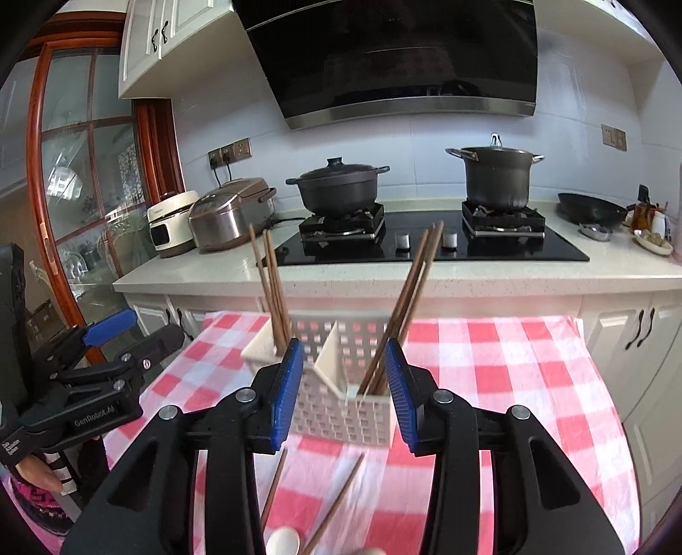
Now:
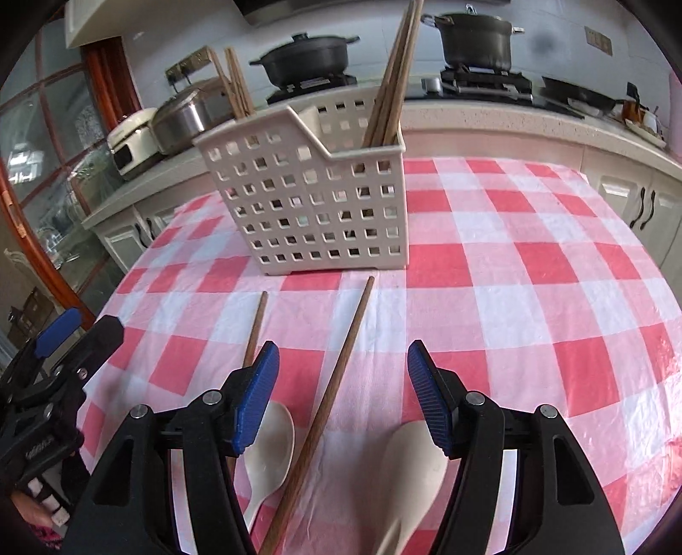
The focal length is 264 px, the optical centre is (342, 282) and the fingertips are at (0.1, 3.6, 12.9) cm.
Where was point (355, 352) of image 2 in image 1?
[342, 504]
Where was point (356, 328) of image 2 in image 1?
[346, 489]
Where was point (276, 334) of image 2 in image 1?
[292, 482]
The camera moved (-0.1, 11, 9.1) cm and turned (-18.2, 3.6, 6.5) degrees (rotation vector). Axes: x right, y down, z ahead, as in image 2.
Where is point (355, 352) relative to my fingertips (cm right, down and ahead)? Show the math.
In image 1: (342, 504)
Lens distortion: too large to triangulate
Depth by eye ~ 17.7 cm
Right of the camera ~ 0.9 cm
Down from the camera ~ 4.9 cm
From the fingertips = (right, down, depth) - fingertips = (0.9, 4.9, 17.7) - (0.1, 3.6, 12.9) = (0.8, 1.3, 4.8) cm
Would the fingertips close on that exact spot? no
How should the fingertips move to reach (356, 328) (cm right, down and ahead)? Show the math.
In image 1: (346, 489)
Lens distortion: too large to triangulate
Depth by eye ~ 19.1 cm
Right of the camera = (x - centre x) * depth / focal length = (356 - 342) * 19.1 / 264 = 1.0 cm
Down from the camera = (y - centre y) * depth / focal length = (328 - 282) * 19.1 / 264 = 3.3 cm
From the fingertips = (right, down, depth) - fingertips = (1.0, 3.3, 19.1) - (0.1, 3.6, 12.9) = (0.9, -0.3, 6.2) cm
Would the fingertips close on that exact spot? no
